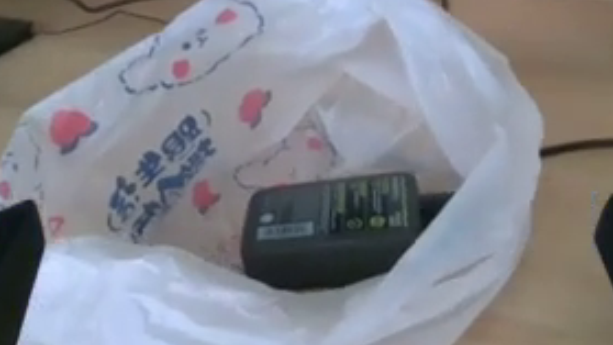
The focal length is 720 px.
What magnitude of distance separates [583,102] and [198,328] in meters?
0.337

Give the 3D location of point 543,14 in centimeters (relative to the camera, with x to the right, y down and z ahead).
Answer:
(19.2, -12.6, 61.5)

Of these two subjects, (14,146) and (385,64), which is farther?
(385,64)

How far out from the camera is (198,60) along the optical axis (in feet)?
1.517

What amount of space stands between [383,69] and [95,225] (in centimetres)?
21.0

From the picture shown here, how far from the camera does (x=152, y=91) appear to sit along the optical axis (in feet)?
1.509

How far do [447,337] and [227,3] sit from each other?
0.237 meters

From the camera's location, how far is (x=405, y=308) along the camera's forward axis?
0.300 meters

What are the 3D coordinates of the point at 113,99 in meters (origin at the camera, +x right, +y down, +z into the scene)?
(-0.119, -0.044, 0.448)

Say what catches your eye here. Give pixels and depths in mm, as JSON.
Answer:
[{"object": "power adapter", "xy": [328, 225], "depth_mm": 390}]

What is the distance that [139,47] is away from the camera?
43.8 cm

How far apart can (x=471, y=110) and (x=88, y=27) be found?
0.560 meters

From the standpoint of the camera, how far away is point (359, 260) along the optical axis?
381 millimetres

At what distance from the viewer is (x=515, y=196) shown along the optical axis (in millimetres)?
331

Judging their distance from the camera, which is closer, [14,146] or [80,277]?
[80,277]

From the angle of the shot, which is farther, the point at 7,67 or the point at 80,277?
the point at 7,67

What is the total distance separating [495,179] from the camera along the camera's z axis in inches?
12.60

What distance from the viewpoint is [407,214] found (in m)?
0.384
